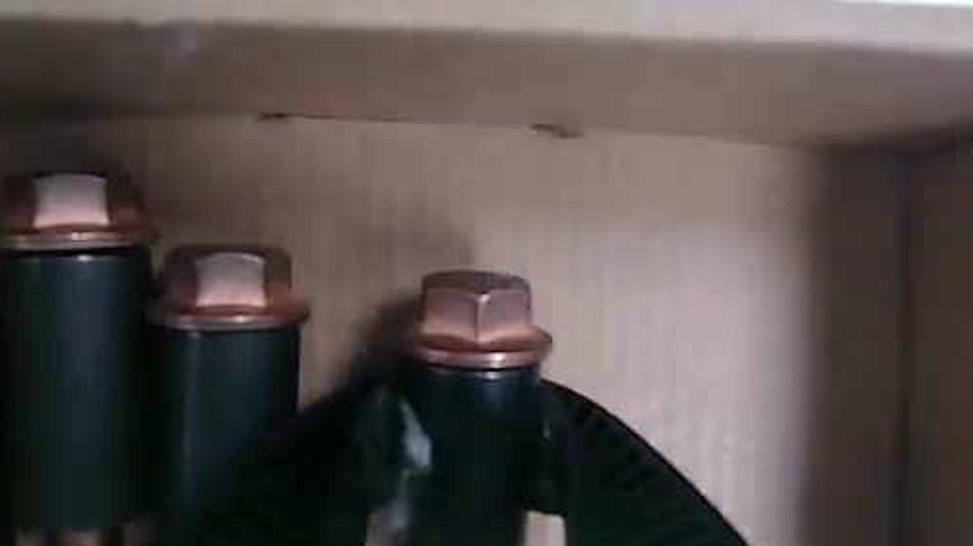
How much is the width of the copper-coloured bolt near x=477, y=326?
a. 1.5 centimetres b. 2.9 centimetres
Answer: a
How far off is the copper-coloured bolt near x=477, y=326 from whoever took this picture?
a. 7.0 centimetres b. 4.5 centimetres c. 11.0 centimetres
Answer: c
